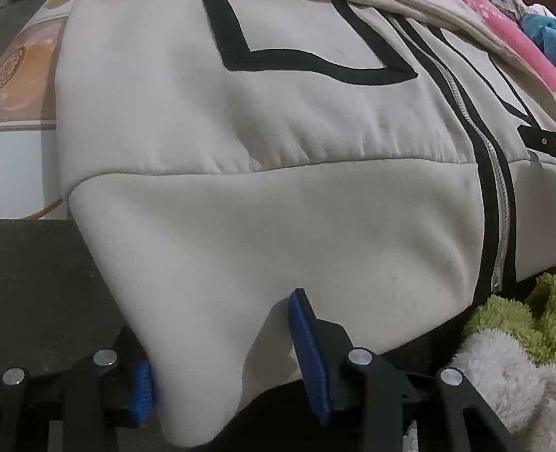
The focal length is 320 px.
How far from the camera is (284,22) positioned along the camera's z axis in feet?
0.555

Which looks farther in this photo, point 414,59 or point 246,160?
point 414,59

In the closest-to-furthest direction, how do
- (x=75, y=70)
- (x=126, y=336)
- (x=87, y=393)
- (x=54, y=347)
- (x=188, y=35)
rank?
(x=87, y=393) < (x=126, y=336) < (x=75, y=70) < (x=188, y=35) < (x=54, y=347)

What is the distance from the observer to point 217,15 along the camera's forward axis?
15.6 cm

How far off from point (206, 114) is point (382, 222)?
9.1cm

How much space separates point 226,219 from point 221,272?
0.019 m

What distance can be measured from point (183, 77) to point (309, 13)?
0.122 metres

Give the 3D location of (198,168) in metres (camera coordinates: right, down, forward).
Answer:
(-0.030, -0.021, 0.115)

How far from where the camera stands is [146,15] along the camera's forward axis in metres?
0.145

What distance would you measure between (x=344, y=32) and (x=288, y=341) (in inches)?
7.61

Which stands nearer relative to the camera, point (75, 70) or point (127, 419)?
point (127, 419)

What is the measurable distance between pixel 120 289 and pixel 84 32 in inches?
5.58

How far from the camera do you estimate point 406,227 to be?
145 mm

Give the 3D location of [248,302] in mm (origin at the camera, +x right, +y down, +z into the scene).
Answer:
(-10, 28, 112)

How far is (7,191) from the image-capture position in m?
0.095

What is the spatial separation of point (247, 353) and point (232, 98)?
0.105m

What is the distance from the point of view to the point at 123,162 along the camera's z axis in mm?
103

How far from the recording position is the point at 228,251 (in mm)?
113

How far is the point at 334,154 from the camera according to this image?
5.23 inches

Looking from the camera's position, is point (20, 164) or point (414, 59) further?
point (414, 59)

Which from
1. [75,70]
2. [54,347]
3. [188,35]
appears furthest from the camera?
[54,347]

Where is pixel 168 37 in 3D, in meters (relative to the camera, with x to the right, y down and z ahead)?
(-0.054, -0.100, 0.139)

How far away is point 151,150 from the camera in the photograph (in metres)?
0.110
